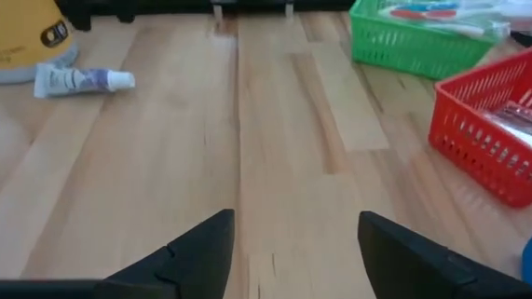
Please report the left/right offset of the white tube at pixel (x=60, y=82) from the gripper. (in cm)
left 22.7 centimeters
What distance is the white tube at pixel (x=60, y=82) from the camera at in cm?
30.2 centimeters
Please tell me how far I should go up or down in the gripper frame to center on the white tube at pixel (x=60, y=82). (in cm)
up 3.1 centimeters
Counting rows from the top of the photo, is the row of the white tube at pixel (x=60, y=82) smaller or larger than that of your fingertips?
smaller
